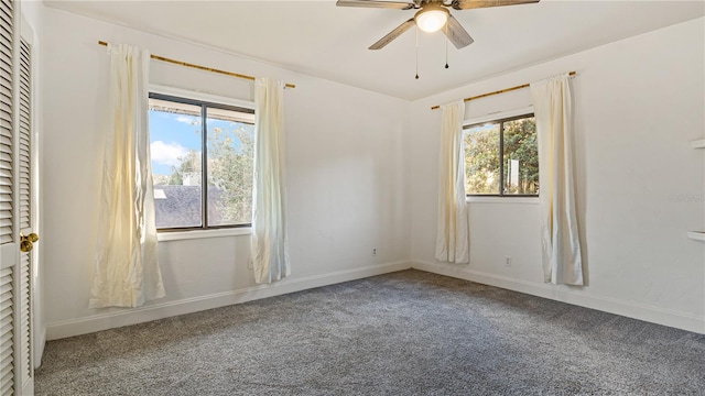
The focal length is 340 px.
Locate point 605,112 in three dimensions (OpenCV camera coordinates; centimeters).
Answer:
(261, -88, 352)

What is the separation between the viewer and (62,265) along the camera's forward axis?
9.43 ft

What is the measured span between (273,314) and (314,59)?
9.27ft

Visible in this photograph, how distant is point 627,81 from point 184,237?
4698 mm

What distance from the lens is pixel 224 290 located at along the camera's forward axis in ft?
12.3

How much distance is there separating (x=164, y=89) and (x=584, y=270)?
4.72 m

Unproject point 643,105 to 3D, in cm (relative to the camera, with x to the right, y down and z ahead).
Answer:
(280, -90, 329)

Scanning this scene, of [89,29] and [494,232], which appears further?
[494,232]

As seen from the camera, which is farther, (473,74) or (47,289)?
(473,74)

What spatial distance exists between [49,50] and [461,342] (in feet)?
13.7

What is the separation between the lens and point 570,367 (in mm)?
2369

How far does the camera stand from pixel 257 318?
11.0 ft

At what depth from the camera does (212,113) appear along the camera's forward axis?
12.3ft

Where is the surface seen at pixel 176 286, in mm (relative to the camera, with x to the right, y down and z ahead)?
(-1768, 893, 3439)

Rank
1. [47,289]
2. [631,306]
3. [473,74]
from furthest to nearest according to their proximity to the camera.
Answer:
1. [473,74]
2. [631,306]
3. [47,289]

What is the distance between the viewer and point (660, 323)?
3.16m

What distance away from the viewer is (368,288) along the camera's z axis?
14.4 feet

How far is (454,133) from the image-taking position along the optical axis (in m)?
4.80

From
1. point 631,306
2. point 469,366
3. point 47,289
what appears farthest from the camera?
point 631,306

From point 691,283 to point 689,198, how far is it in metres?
0.76

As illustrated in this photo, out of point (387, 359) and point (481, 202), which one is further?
point (481, 202)

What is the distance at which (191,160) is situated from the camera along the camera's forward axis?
3.62m

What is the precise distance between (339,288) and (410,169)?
7.54 feet
